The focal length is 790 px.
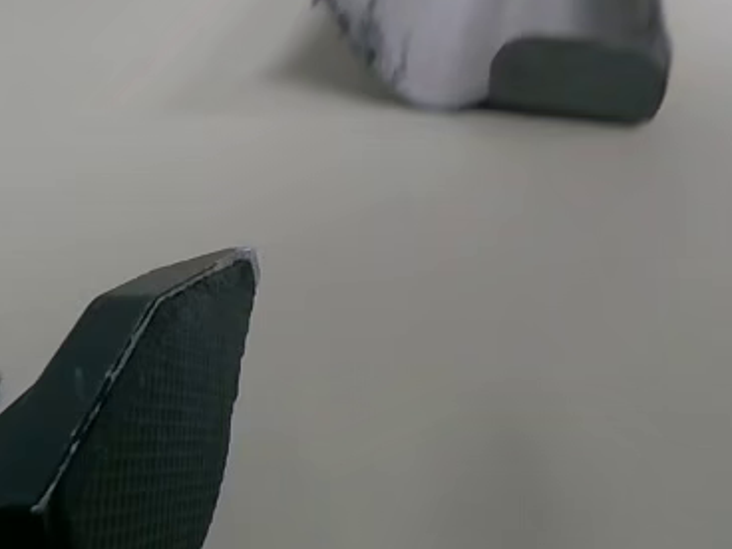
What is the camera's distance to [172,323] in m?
0.080

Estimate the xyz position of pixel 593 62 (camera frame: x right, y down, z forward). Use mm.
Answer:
(71, -66, 236)

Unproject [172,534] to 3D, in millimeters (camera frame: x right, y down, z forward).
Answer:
(-18, 24, 77)

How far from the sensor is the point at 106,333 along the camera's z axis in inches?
2.91

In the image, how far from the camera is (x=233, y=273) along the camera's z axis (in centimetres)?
9.9

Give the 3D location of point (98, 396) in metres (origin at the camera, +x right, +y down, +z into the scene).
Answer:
(-0.021, 0.010, 0.067)

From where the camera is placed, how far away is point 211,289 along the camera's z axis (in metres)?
0.091

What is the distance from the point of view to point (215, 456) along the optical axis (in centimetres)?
8.9

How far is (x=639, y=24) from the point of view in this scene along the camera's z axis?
0.897 ft

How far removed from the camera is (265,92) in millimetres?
271

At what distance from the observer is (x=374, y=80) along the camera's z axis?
274mm

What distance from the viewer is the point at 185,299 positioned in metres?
0.083
